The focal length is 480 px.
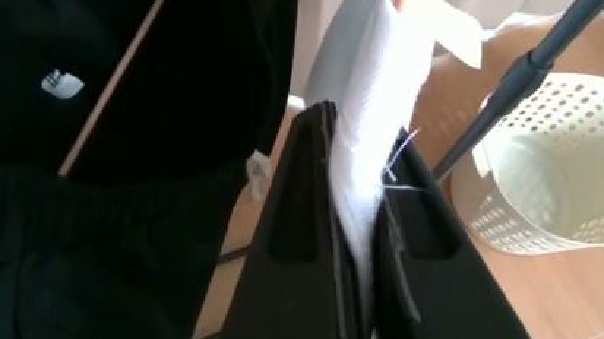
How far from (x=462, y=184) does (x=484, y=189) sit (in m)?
0.117

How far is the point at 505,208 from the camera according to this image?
905 mm

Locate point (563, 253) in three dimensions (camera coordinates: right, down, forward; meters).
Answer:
(0.624, 0.199, 1.143)

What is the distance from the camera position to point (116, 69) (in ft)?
0.807

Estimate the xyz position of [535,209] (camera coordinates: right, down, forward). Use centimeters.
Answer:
(54.1, 9.1, 110.3)

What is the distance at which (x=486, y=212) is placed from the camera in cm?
99.5

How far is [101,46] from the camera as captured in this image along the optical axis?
235 millimetres

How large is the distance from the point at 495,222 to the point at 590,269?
33.4cm

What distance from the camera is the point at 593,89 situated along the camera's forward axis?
0.981 m

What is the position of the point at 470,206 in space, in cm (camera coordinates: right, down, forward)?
(37.0, 8.0, 105.5)

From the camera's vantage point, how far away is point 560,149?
3.644 feet

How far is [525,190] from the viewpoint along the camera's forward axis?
1.110 metres

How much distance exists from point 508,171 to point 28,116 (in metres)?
1.088

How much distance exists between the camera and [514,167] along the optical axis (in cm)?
112.0

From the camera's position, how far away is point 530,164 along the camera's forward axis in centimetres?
112.5

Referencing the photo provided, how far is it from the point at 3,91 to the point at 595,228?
110.9 centimetres
